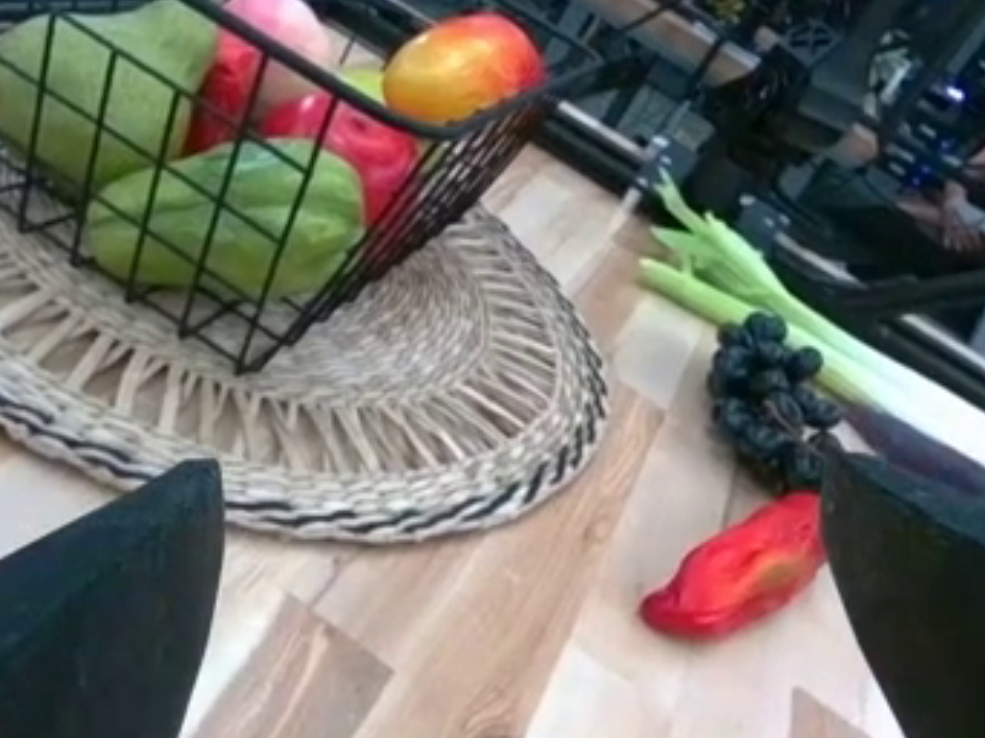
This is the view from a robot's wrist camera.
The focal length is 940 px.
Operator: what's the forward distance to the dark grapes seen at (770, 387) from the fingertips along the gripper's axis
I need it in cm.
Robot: 34.9
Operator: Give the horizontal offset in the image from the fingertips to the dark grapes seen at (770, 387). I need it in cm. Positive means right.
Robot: +16.1
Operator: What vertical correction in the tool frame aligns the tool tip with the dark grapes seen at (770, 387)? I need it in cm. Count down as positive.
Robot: +13.4
